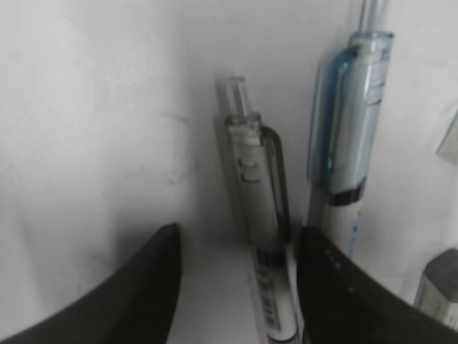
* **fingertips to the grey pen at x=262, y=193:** 2.7 centimeters.
